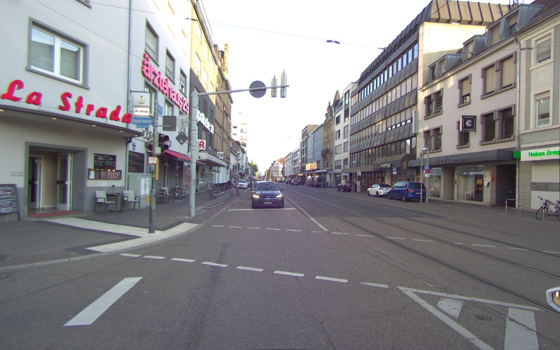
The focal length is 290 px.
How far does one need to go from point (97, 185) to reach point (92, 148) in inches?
58.2

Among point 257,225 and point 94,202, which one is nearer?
point 257,225

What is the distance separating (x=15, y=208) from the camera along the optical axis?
29.5 ft

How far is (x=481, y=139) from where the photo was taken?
22189 millimetres

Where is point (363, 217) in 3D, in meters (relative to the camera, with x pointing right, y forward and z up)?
(3.40, 11.99, -1.62)

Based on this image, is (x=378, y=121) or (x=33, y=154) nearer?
(x=33, y=154)

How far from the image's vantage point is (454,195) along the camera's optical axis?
24762 mm

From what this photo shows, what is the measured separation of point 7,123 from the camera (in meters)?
8.93

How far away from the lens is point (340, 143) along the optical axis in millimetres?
60766

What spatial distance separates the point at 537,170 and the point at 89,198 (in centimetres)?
2405

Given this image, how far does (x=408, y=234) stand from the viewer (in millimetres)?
8580

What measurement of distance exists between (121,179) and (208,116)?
21624 mm

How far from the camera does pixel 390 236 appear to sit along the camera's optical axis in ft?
26.7

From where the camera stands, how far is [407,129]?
32829 mm

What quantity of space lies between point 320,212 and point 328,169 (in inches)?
2245

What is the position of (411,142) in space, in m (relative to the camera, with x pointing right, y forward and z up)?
(14.63, 32.60, 3.79)

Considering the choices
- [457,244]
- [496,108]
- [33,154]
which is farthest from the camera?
[496,108]

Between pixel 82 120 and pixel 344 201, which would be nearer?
pixel 82 120

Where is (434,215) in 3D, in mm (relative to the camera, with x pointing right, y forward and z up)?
(7189, 13572, -1735)

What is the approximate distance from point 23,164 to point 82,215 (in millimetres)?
2392

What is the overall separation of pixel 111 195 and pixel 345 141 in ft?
163

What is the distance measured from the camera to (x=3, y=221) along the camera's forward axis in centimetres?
868

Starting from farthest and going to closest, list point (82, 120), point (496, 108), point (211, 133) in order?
1. point (211, 133)
2. point (496, 108)
3. point (82, 120)
